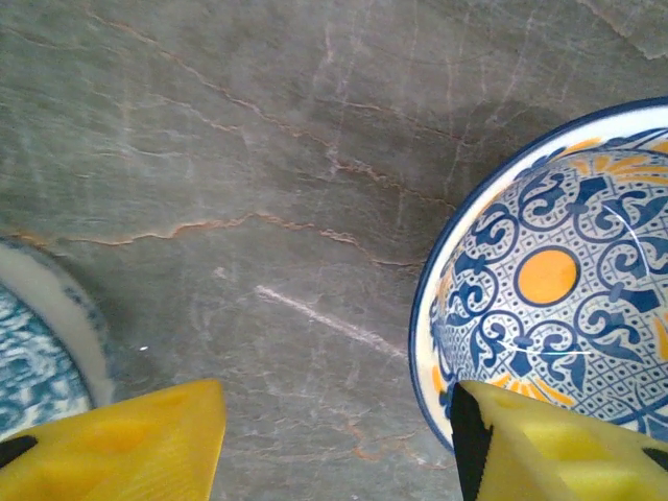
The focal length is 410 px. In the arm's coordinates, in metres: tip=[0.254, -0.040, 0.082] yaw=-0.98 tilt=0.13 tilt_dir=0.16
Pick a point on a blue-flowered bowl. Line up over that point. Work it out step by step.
Blue-flowered bowl: pixel (541, 303)
Where the gripper would land: (325, 277)
Error right in the picture ≈ 0.082 m
Error up in the picture ≈ -0.008 m
Picture right, in the arm's axes = (cos(yaw), sin(yaw)) = (cos(-0.98), sin(-0.98)) = (0.557, -0.830)
Picture up, in the arm's axes = (-sin(yaw), cos(yaw)) = (0.830, 0.557)
Move = error right × picture right + error up × picture up = 0.082 × (0.557, -0.830) + (-0.008) × (0.830, 0.557) = (0.039, -0.073) m
Target = tip + move = (0.254, -0.040) + (0.039, -0.073) = (0.293, -0.113) m
Length of the move = √(0.039² + (-0.073)²) = 0.083 m
Lined up before moving (within 0.02 m)? 0.083 ≥ 0.02, so no
